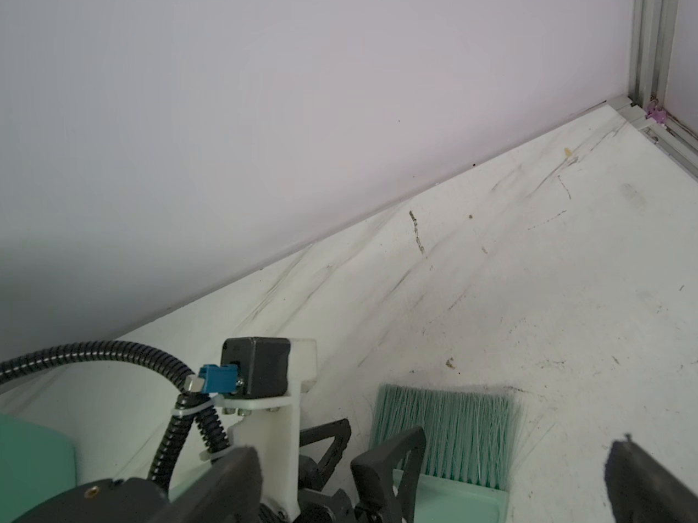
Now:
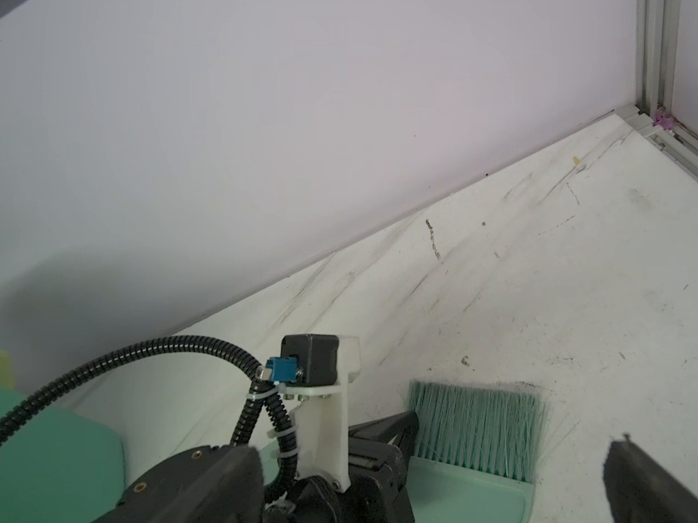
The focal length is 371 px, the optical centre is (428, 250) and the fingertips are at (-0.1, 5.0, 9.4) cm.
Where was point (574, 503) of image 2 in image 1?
[566, 518]
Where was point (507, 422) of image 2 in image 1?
[480, 427]
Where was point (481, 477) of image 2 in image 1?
[452, 486]
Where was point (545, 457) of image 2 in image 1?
[531, 467]
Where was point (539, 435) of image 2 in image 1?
[514, 440]
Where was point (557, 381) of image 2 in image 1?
[547, 386]
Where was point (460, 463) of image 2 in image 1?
[431, 472]
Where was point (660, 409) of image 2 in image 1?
[655, 417]
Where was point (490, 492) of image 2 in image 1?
[462, 501]
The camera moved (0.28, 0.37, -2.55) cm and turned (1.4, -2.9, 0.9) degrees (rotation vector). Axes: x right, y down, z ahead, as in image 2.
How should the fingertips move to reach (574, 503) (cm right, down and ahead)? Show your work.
In image 1: (566, 518)
Lens distortion: small
With the camera's turn undone = (566, 518) rotated by (-1.4, 2.9, -0.9) degrees = (595, 535)
Parallax in y = 535 - 503 = 32 px
Pixels from centre = 535 - 250 = 285 px
Depth = (focal length * move down - pixels from centre * move ahead) / parallax = (371 * 0.37 - 285 * (-2.55)) / 32 = (137.27 - (-726.75)) / 32 = 864.02 / 32 = 27.0 cm
Right of the camera: about 10.6 cm
Down from the camera: about 17.3 cm
Offset = (right, down, depth) - fingertips = (10.6, 17.3, 27.0) - (-0.1, 5.0, 9.4) = (10.7, 12.3, 17.6) cm
Would the fingertips close on that exact spot? no
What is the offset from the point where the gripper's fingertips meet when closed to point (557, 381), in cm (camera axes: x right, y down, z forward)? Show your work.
In image 1: (547, 386)
Lens distortion: small
With the camera's turn undone = (547, 386) rotated by (-1.4, 2.9, -0.9) degrees = (572, 397)
Parallax in y = 397 - 381 = 16 px
Pixels from centre = 397 - 250 = 147 px
Depth = (focal length * move down - pixels from centre * move ahead) / parallax = (371 * 0.37 - 147 * (-2.55)) / 16 = (137.27 - (-374.85)) / 16 = 512.12 / 16 = 32.0 cm
Right of the camera: about 11.1 cm
Down from the camera: about 10.6 cm
Offset = (right, down, depth) - fingertips = (11.1, 10.6, 32.0) - (-0.1, 5.0, 9.4) = (11.2, 5.6, 22.6) cm
Would the fingertips close on that exact spot? no
